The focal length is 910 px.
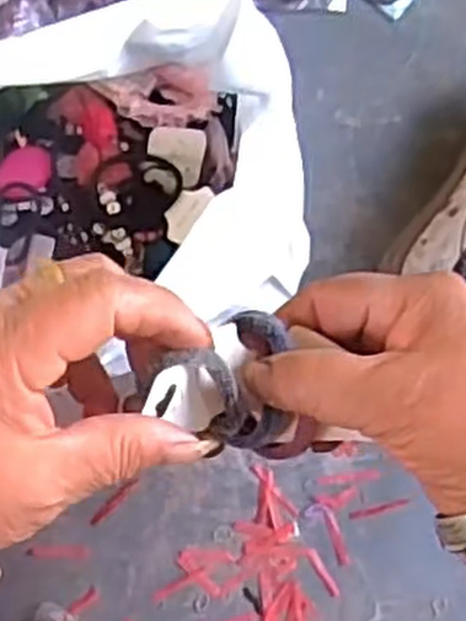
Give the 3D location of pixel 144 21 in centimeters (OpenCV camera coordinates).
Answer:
(-5.6, -17.6, 58.7)

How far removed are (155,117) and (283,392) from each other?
0.387 m

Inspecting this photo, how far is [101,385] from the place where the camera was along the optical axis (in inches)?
12.53

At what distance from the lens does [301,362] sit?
30.4 centimetres

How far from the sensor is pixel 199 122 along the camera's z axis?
660 millimetres

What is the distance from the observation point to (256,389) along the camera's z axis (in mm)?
314

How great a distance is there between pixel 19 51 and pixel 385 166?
31.3 centimetres

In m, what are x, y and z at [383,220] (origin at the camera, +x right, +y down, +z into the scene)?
(0.116, -0.068, 0.740)

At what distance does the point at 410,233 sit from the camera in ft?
2.331

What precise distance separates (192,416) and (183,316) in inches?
2.13

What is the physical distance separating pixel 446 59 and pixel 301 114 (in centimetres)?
13.0

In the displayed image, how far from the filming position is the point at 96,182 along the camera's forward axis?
25.07 inches

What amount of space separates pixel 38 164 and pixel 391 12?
0.321 m

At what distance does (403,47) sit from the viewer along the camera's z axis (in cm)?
77.7

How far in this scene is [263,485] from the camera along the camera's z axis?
84.3 centimetres

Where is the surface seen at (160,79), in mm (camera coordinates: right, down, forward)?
(-54, -165, 683)

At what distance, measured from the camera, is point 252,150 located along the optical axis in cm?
58.2

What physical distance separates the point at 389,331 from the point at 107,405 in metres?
0.100
